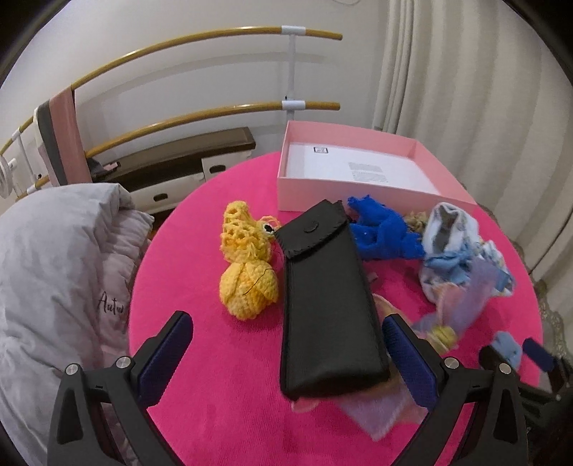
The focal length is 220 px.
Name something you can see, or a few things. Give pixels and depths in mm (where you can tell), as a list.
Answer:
- sheer pastel scrunchie (380,412)
- low bench (172,158)
- pink cloth (233,394)
- grey duvet (53,269)
- open pink box (358,172): 437 mm
- yellow crocheted toy (247,276)

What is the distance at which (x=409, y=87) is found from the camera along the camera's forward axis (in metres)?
1.092

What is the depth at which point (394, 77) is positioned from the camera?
1.165 meters

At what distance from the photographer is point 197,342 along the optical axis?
0.190 m

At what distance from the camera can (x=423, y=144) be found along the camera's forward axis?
1.244m

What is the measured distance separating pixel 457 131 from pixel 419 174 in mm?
969

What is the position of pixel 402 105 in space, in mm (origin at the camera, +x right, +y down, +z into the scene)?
(907, -1135, 1298)

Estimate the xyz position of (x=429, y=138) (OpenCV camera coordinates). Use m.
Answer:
(0.992, -0.776, 1.167)

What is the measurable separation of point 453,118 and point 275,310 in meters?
1.524

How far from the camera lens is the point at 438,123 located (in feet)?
3.406

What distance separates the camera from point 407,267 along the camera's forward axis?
0.273m

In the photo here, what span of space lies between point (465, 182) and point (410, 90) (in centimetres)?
75.9

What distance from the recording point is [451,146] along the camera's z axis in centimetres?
99.3

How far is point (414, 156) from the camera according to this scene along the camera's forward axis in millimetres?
515

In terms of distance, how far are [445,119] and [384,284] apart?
1469 mm
